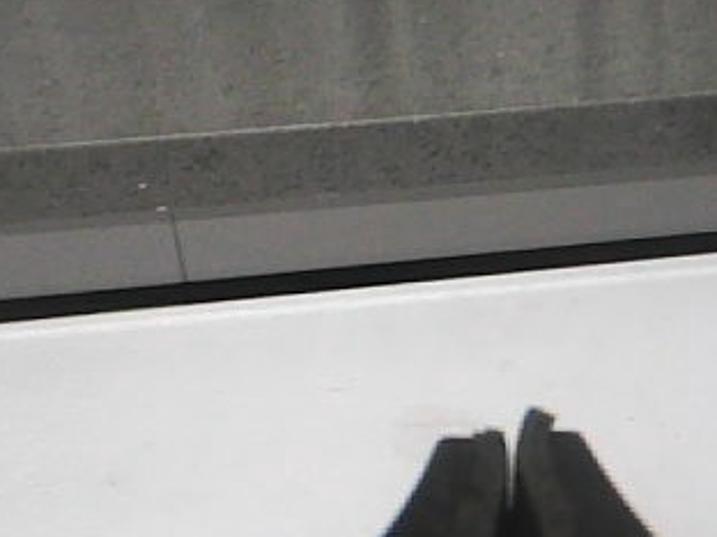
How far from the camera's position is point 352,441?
489mm

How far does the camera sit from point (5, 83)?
642 millimetres

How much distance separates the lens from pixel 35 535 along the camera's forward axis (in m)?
0.463

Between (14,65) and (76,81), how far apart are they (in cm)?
5.3

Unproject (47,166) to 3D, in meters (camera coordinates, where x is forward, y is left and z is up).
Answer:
(0.563, 0.146, 0.049)

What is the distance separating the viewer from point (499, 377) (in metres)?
0.515

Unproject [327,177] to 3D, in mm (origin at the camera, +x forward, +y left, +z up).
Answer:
(566, 15, 45)

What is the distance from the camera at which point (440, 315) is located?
0.566 metres

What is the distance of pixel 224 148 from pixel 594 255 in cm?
20.3

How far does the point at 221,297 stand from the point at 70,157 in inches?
4.20

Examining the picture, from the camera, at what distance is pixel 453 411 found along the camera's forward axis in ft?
1.632

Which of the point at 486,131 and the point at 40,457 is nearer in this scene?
the point at 40,457

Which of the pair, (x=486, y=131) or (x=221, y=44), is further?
(x=221, y=44)

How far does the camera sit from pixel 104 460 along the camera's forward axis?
0.498 meters

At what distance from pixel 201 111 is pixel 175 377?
0.136 metres

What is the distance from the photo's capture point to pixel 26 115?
0.597 m

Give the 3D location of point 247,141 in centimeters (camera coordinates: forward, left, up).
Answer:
(55.6, 5.3, 6.2)

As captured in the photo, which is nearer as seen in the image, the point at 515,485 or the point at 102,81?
the point at 515,485

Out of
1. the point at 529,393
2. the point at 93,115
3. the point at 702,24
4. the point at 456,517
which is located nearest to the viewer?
the point at 456,517

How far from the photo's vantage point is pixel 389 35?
2.177 ft

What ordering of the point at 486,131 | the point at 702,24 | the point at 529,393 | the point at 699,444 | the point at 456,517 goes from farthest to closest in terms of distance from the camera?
the point at 702,24
the point at 486,131
the point at 529,393
the point at 699,444
the point at 456,517

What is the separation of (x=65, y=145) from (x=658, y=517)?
32.4cm

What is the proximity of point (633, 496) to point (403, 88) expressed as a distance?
25.2cm
